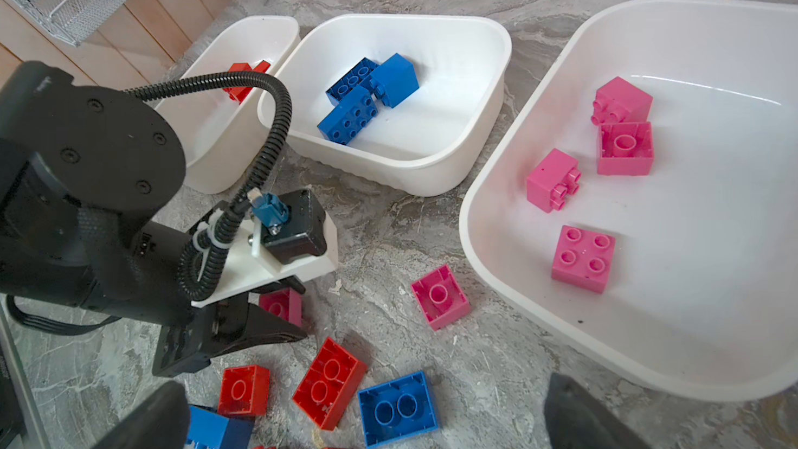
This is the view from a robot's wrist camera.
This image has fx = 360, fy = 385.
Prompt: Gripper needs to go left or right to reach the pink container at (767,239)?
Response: right

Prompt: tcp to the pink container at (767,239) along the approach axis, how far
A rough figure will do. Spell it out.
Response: twelve centimetres

